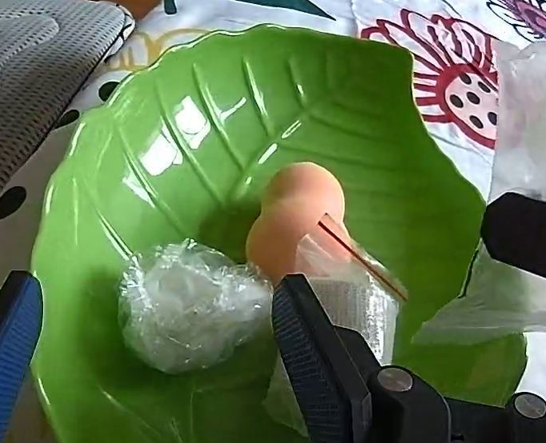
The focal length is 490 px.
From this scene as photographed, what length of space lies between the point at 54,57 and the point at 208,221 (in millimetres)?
714

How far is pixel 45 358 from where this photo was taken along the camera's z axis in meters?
0.116

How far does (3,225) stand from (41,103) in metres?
0.591

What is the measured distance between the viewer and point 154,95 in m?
0.198

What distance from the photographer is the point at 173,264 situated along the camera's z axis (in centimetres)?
15.3

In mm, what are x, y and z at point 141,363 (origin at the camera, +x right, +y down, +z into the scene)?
(-40, 47, 151)

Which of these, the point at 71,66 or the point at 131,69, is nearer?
the point at 131,69

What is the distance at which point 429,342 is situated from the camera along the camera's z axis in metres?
0.175

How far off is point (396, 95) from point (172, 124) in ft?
0.383

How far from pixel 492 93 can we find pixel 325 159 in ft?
0.555

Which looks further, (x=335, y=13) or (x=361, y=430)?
(x=335, y=13)

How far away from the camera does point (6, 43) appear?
0.759m

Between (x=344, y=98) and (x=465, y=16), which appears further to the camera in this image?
(x=465, y=16)

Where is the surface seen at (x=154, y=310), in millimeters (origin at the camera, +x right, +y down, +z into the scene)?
(-34, 27, 141)

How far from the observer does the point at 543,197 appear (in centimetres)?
12.4

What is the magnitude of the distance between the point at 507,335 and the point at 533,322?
2.0 centimetres

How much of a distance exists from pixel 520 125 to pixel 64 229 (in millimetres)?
139

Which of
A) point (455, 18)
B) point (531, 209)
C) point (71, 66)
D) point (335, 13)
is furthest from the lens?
point (71, 66)

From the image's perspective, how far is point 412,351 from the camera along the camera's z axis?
0.179 m

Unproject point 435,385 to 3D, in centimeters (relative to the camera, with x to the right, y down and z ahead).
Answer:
(6.1, 5.9, 16.5)

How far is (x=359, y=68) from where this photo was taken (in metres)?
0.248

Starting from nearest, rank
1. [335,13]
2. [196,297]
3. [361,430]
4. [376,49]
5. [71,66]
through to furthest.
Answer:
[361,430] < [196,297] < [376,49] < [335,13] < [71,66]

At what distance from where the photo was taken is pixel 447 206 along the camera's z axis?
0.215 metres
